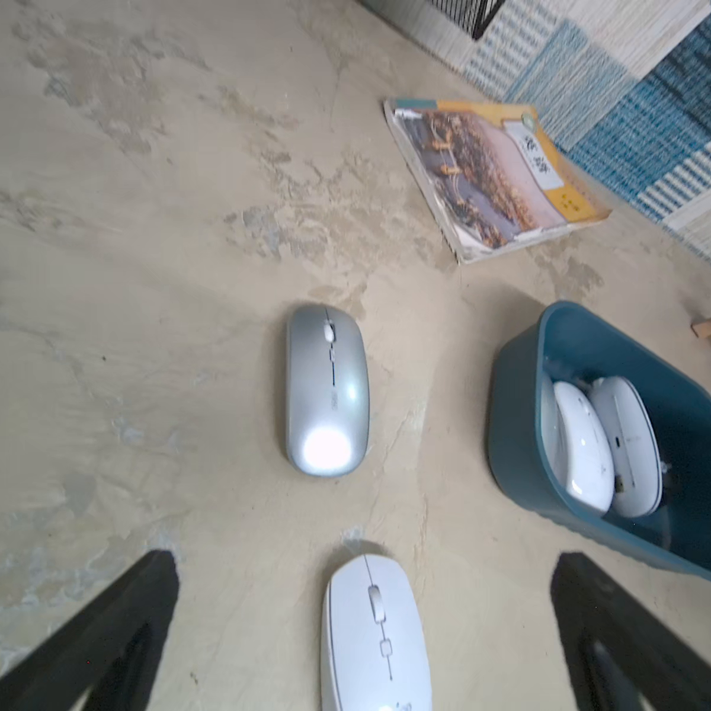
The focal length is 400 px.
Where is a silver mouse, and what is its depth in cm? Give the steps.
Position in the image: (326, 388)
Edge pixels: (326, 306), (326, 477)
Apparent size = 477 − 306 = 171 px
Physical size ≈ 10.4 cm
Depth = focal length × physical size ÷ apparent size = 400 × 10.4 ÷ 171 = 24.3 cm
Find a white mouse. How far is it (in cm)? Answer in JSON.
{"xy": [374, 634], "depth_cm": 20.7}
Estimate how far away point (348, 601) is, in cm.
21.4
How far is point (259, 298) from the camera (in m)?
0.27
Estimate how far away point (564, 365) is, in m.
0.37
